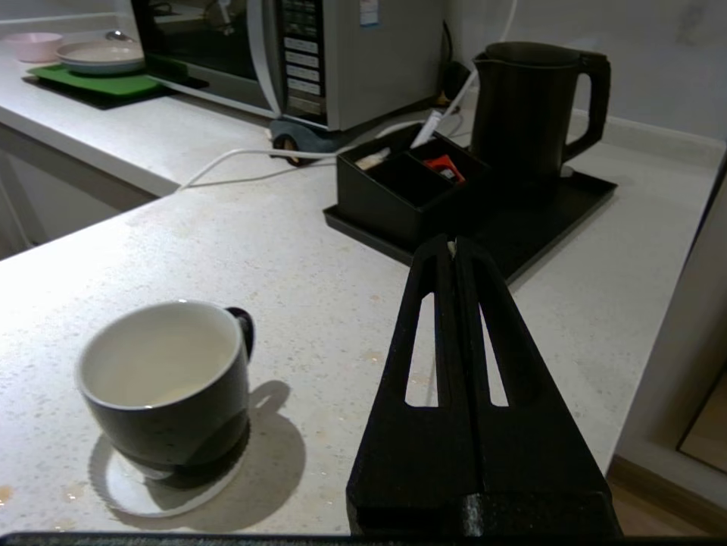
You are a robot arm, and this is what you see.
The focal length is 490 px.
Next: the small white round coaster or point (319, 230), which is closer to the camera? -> Pretty sure it's the small white round coaster.
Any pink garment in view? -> Nope
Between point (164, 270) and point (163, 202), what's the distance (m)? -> 0.158m or so.
